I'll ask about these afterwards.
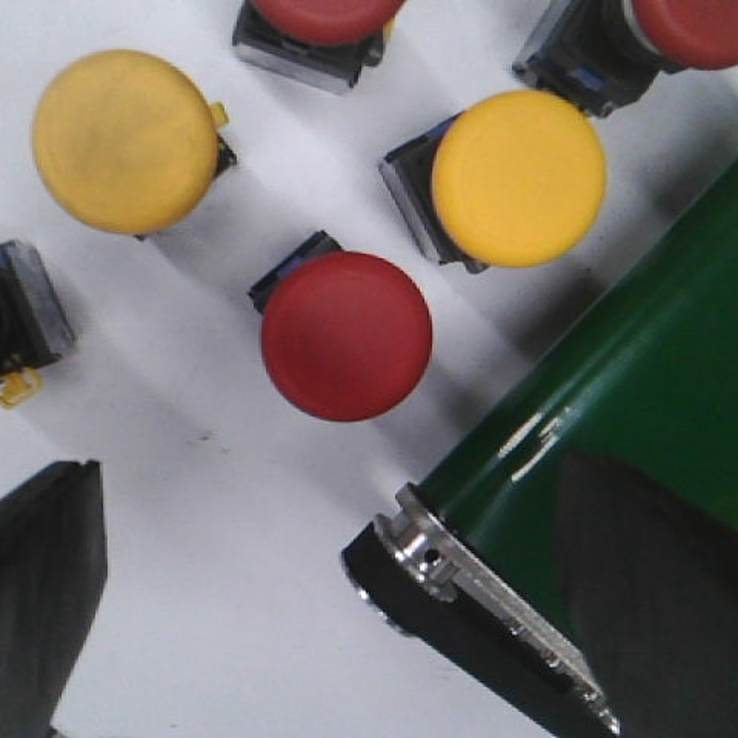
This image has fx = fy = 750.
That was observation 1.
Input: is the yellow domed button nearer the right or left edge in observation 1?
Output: right
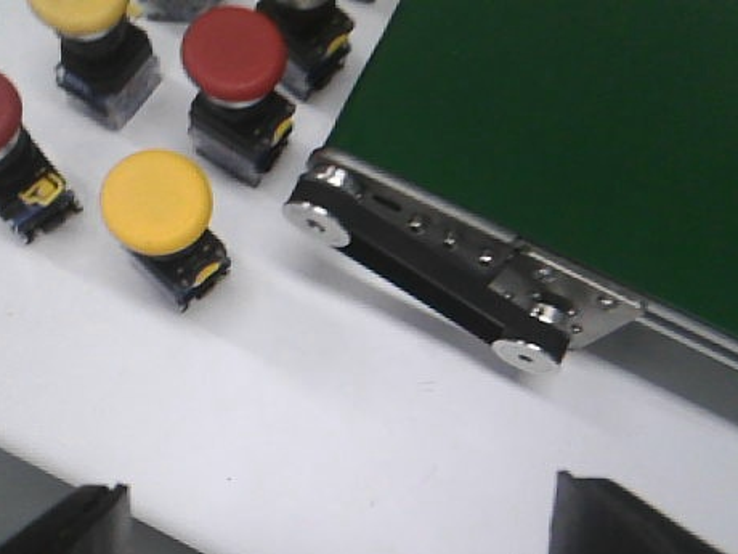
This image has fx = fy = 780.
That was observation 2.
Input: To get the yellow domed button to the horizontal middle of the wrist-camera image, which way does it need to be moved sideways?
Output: right
